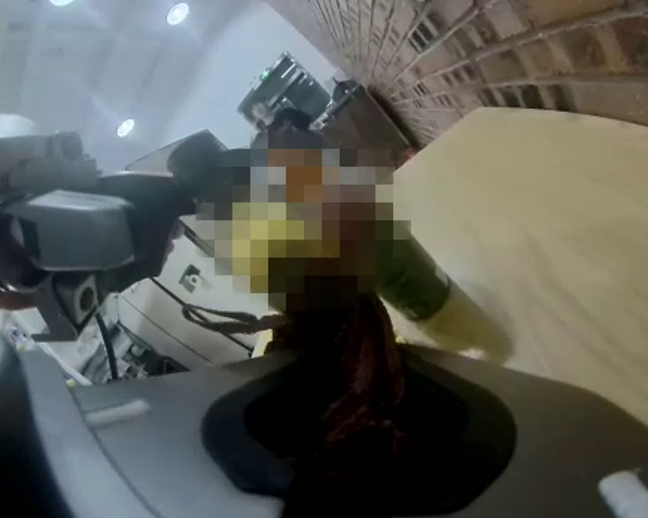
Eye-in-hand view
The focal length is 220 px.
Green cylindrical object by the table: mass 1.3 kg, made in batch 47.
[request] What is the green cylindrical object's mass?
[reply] Its mass is given as 1.3 kg.
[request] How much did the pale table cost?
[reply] The photo can't show what the table cost.
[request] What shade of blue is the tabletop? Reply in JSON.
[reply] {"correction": "the tabletop is not blue", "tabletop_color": "pale cream"}
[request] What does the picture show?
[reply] A tilted wrist-camera view shows grey and black robot parts, a pale tabletop, a brick wall and a pixelated patch in the middle.
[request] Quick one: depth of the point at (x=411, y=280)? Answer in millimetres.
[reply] I'd say 150 mm.
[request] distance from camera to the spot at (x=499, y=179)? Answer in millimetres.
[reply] I'd say 190 mm.
